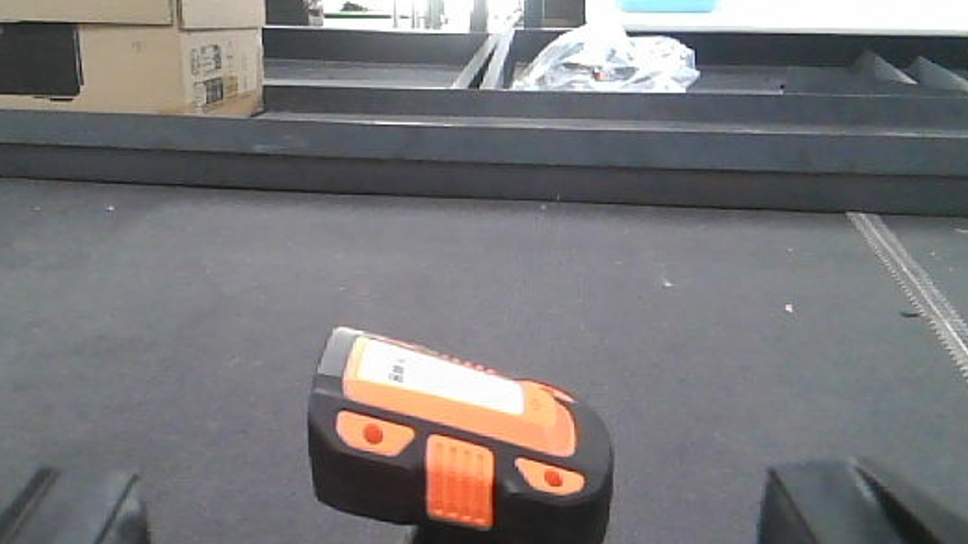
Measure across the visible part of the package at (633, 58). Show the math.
Real span ≈ 27.6 cm
Endpoints: (538, 57), (694, 60)
Apparent span = √((694 - 538)² + (60 - 57)²) = 156 px
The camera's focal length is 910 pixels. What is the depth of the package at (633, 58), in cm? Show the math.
Depth = focal length × real span / apparent span = 910 × 27.6 / 156 = 161.0 cm
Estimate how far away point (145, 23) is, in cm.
94.6
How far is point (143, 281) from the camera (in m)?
0.79
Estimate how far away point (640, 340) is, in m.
0.68
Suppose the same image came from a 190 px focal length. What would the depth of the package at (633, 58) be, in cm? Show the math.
Depth = focal length × real span / apparent span = 190 × 27.6 / 156 = 33.6 cm
